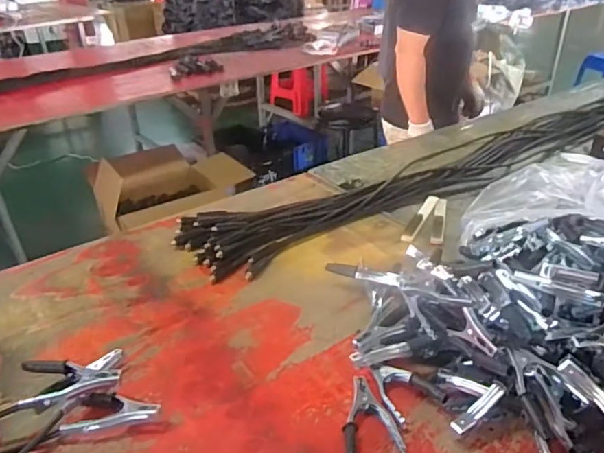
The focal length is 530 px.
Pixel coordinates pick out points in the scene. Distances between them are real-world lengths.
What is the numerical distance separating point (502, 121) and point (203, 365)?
1540 mm

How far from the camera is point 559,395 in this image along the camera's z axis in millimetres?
675

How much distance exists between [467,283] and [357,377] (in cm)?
21.8

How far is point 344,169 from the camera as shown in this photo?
1490 millimetres

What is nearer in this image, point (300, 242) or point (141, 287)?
point (141, 287)

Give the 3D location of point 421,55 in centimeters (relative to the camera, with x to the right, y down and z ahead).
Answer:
(38.0, -53.7, 170.2)

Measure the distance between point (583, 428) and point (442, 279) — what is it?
0.264m

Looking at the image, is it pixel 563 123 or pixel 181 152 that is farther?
pixel 181 152

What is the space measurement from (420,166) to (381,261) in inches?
19.44

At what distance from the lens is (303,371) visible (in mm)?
821

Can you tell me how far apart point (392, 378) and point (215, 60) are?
7.317ft

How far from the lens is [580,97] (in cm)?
204.0

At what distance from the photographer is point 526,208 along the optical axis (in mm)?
1038

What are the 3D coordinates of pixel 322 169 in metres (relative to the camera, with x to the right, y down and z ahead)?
(0.059, -0.156, 1.483)

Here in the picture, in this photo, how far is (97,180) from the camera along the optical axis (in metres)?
2.300

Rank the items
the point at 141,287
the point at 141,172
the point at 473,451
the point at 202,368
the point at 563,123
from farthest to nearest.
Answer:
the point at 141,172, the point at 563,123, the point at 141,287, the point at 202,368, the point at 473,451

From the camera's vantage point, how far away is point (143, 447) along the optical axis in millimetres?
709

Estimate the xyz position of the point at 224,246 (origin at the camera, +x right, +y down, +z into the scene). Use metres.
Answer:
(-0.161, 0.044, 1.096)

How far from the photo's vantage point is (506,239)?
2.949 feet

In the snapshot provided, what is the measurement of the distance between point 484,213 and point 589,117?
947 millimetres

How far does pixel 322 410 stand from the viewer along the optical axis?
0.751 m

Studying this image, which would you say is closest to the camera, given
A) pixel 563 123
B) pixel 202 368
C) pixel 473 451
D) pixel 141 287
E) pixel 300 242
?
pixel 473 451

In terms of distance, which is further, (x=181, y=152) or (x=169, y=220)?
(x=181, y=152)
